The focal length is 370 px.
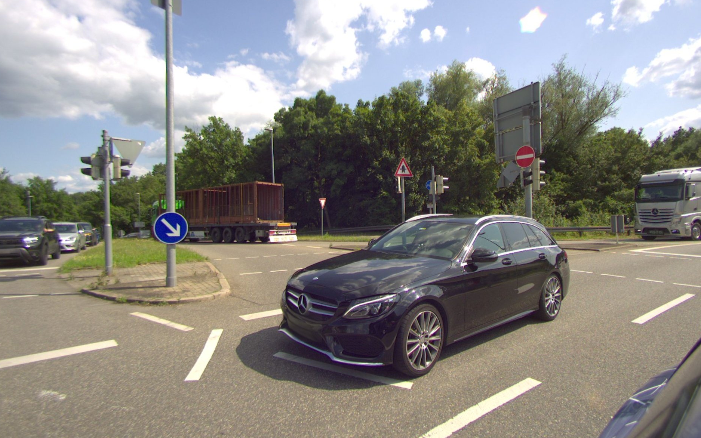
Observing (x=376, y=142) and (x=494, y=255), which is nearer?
(x=494, y=255)

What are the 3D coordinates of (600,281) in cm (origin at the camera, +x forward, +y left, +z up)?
(789, -524, -127)

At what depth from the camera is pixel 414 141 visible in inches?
1247

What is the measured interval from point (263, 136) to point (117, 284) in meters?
28.9

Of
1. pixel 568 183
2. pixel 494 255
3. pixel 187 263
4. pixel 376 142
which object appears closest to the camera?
pixel 494 255

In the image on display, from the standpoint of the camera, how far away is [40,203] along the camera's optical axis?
2906 inches

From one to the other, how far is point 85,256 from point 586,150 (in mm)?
45836

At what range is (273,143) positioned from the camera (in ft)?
105

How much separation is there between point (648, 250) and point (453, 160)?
1907 cm

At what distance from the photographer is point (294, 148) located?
3958 cm

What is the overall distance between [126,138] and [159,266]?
3629mm

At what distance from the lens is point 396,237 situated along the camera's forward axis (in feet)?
17.5

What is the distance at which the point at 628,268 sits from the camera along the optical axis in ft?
32.0

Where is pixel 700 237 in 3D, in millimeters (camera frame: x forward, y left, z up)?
(20181, -18654, -947)

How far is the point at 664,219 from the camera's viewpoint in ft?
67.6

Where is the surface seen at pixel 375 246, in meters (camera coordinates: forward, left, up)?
(5.13, -0.34, -0.37)

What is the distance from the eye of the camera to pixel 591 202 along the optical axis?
3513 cm

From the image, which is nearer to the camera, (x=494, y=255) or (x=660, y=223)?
(x=494, y=255)

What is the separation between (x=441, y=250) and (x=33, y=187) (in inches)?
3845

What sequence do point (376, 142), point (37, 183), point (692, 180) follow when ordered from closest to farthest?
point (692, 180), point (376, 142), point (37, 183)

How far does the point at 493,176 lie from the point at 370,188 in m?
10.1

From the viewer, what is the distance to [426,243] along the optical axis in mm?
5862

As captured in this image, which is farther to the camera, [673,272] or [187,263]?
[187,263]
